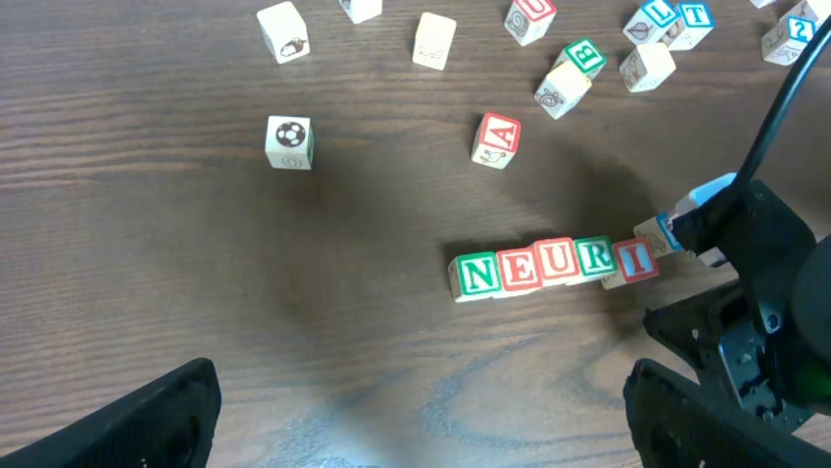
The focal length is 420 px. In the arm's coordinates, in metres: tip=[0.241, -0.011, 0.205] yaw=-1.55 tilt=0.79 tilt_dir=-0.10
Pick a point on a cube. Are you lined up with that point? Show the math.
Cube: pixel (290, 137)
Where the gripper would land if lowered vertically: (379, 379)
Offset right in the image ≈ -0.074 m
Offset up in the image ≈ 0.168 m
Image right, in the arm's axes = (cos(yaw), sin(yaw)) = (cos(-1.55), sin(-1.55)) = (0.021, -1.000)
Image up, in the arm's axes = (-sin(yaw), cos(yaw)) = (1.000, 0.021)
Move = offset right × image right + offset up × image up = -0.074 × (0.021, -1.000) + 0.168 × (1.000, 0.021) = (0.166, 0.078) m
Target = tip + move = (0.241, -0.011) + (0.166, 0.078) = (0.407, 0.067) m
Length of the move = √(0.166² + 0.078²) = 0.183 m
Lined up (within 0.02 m)? 0.183 ≥ 0.02, so no
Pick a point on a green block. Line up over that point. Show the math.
Green block: pixel (595, 258)
Where the gripper would land if lowered vertically: (379, 379)
Offset right in the image ≈ 0.154 m
Offset up in the image ≈ 0.087 m
Image right, in the arm's axes = (cos(yaw), sin(yaw)) = (cos(-1.55), sin(-1.55)) = (0.021, -1.000)
Image up, in the arm's axes = (-sin(yaw), cos(yaw)) = (1.000, 0.021)
Move = offset right × image right + offset up × image up = 0.154 × (0.021, -1.000) + 0.087 × (1.000, 0.021) = (0.090, -0.152) m
Target = tip + move = (0.241, -0.011) + (0.090, -0.152) = (0.331, -0.163) m
Length of the move = √(0.090² + (-0.152)²) = 0.177 m
Already lined up (within 0.02 m)? 0.177 ≥ 0.02, so no
